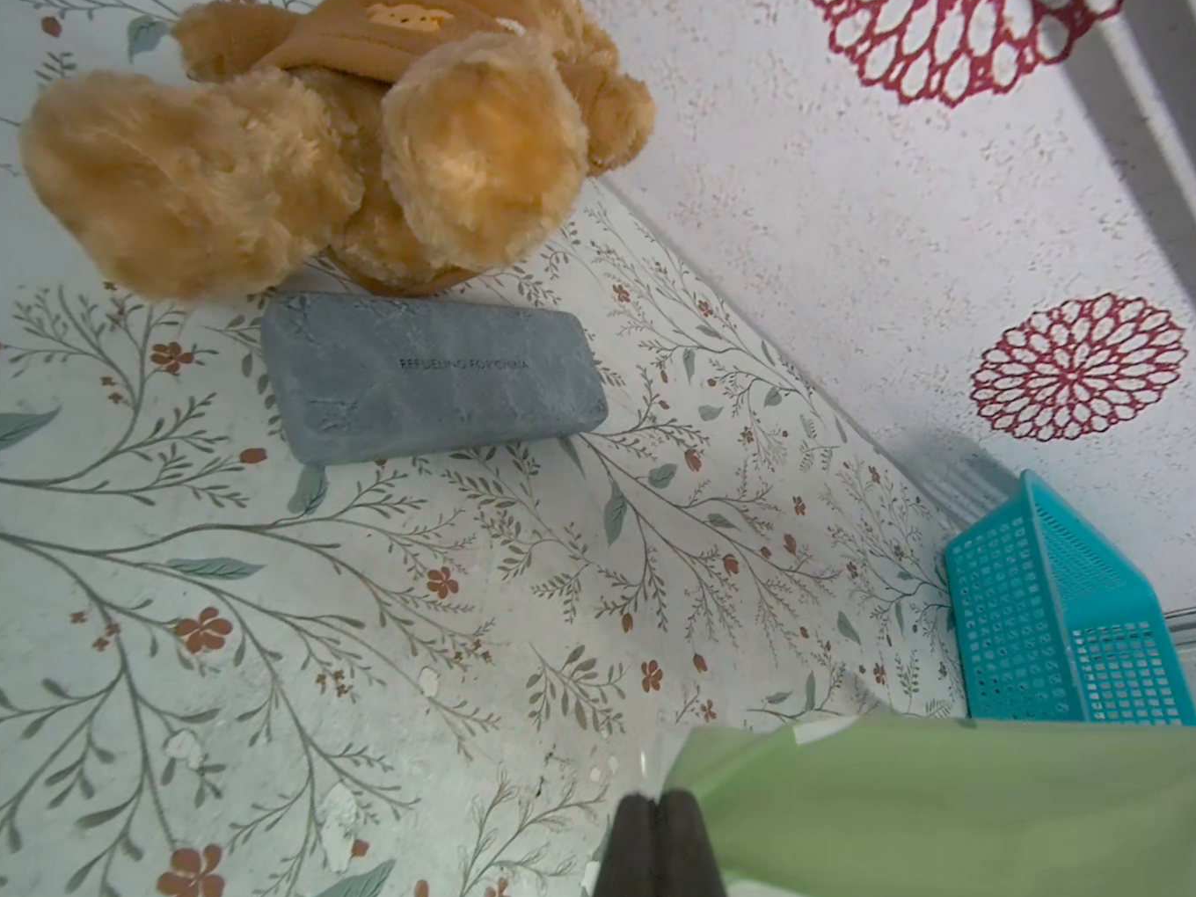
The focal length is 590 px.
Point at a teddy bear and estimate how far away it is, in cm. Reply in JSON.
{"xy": [391, 129], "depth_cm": 18.2}
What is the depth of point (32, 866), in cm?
17.6
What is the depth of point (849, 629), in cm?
47.0
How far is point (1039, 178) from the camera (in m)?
0.440
